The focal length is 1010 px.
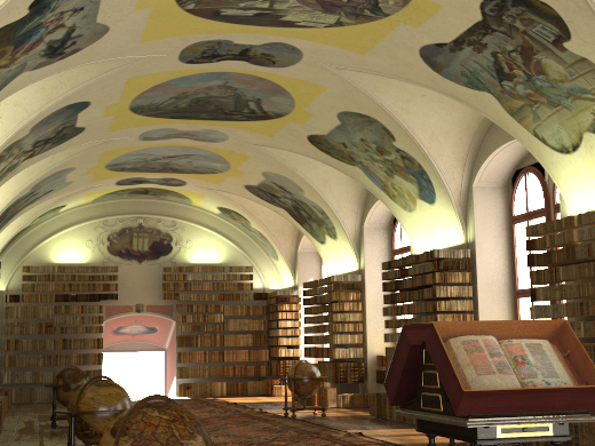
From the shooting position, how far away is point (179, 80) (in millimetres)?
21578

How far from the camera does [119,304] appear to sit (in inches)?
1498

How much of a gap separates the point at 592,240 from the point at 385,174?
8.91m

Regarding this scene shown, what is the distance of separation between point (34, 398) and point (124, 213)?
7.50 m

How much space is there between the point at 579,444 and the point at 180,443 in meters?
9.80

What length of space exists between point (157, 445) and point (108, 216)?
31346 mm

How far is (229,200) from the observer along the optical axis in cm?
3613

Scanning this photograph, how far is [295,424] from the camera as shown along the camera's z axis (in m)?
23.3

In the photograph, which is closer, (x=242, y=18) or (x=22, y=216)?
(x=242, y=18)

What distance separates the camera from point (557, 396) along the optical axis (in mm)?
8121

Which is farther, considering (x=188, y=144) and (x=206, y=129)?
(x=188, y=144)

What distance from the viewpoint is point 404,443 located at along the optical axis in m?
18.7

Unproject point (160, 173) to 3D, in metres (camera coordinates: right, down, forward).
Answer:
(-4.50, -1.65, 33.41)

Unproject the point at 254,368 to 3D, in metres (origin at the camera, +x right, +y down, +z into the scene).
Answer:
(-1.60, 5.42, 38.18)

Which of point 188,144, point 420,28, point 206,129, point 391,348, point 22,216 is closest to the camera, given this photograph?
point 420,28

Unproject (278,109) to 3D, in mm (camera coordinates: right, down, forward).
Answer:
(-446, -2690, 23845)

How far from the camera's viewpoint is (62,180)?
99.4 feet

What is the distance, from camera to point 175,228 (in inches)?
1532

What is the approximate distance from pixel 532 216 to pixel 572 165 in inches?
159

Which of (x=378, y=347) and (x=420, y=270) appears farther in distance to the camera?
(x=378, y=347)

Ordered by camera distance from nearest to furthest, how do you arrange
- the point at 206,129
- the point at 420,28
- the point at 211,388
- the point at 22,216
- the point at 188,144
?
the point at 420,28, the point at 206,129, the point at 188,144, the point at 22,216, the point at 211,388

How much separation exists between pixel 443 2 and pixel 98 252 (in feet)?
80.8

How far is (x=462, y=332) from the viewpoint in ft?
27.7
